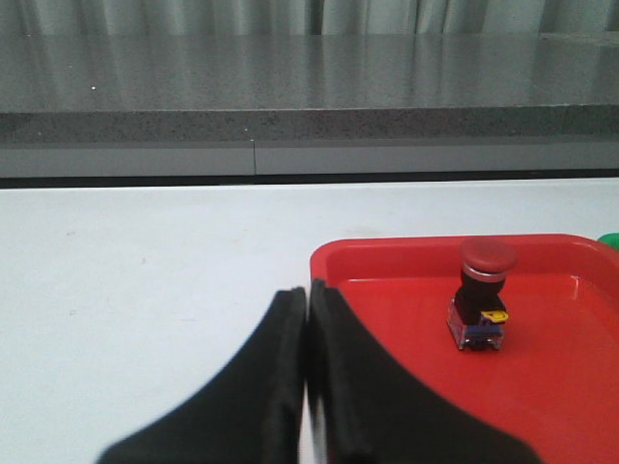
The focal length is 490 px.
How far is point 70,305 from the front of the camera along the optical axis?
1.340 feet

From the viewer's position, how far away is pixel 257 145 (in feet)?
1.957

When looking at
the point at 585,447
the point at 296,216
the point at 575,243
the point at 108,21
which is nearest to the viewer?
the point at 585,447

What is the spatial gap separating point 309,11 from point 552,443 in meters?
0.979

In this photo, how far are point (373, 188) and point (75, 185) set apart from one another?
370 millimetres

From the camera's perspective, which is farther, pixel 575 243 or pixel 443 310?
pixel 575 243

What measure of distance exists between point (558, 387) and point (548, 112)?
0.368m

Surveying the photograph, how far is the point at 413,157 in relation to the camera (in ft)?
2.009

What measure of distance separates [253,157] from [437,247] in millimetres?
272

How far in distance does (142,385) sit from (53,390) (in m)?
0.058

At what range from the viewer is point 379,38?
40.34 inches

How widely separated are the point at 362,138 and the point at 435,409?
0.548 m

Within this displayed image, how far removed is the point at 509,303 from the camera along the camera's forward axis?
413 millimetres

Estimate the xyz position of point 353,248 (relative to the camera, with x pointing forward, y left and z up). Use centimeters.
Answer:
(43.4, -3.9, -1.5)

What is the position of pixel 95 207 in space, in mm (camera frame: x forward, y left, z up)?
(558, 242, 28)

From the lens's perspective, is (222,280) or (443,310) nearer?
(443,310)

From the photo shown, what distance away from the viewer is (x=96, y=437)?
304 mm

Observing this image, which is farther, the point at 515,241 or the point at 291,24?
the point at 291,24

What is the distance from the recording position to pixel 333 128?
585 millimetres

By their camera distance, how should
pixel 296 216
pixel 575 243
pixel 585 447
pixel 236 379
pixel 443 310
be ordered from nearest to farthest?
pixel 236 379
pixel 585 447
pixel 443 310
pixel 575 243
pixel 296 216

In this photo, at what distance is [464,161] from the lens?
61.8cm

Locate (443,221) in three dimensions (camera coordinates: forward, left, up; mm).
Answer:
(539, -147, 12)

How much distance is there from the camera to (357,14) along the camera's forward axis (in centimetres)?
108.0
